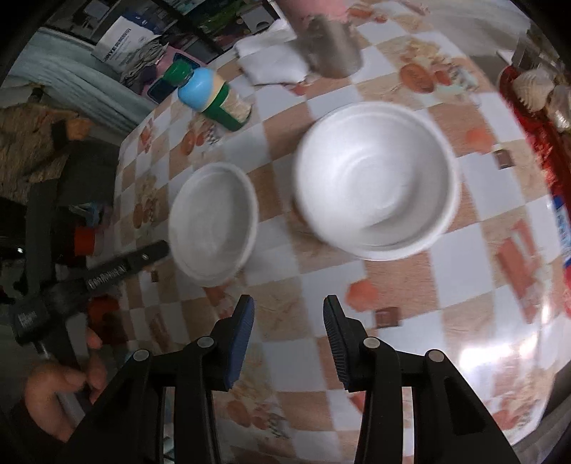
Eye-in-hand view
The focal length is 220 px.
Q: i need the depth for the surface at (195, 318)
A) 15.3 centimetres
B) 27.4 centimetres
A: B
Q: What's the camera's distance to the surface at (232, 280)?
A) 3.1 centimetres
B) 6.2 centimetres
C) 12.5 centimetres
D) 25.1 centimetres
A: D
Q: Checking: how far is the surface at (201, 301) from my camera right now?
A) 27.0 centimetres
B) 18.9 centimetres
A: A
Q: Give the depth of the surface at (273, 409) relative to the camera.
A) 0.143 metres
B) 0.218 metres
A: B
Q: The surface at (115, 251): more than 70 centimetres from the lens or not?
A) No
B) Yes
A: A
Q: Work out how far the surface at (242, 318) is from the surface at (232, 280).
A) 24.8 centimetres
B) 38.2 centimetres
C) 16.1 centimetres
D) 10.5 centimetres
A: C
